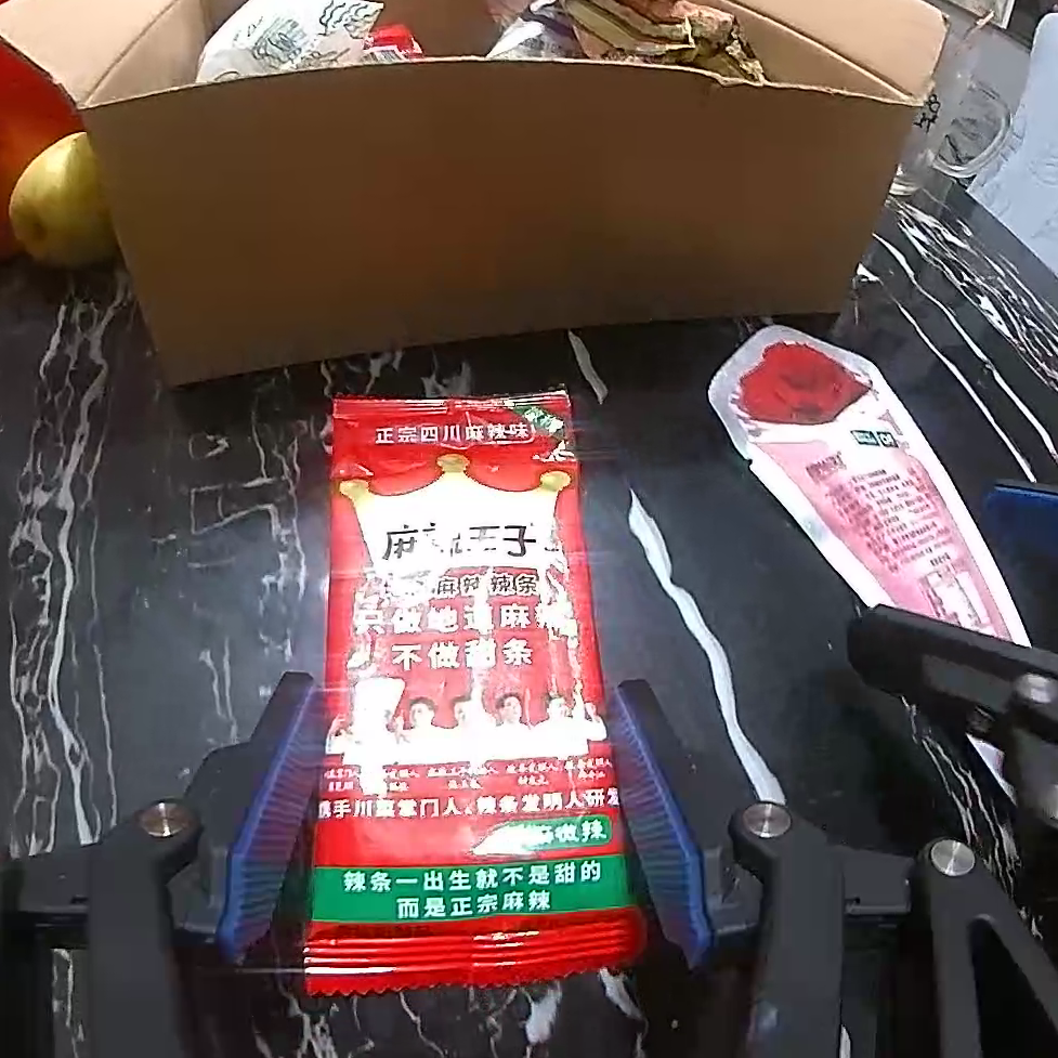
Q: Distance from camera: which is greater, the red packet near 470,828 or the yellow pear?
A: yellow pear
Q: How about the red packet near 470,828, does it exceed 3 cm across?
A: yes
Q: Depth estimate for the cardboard box near 331,212, please. Use centimetres.
A: 14.3
Q: Distance of the red packet near 470,828 relative to the cardboard box near 331,212 in centimetres?
A: 13.4
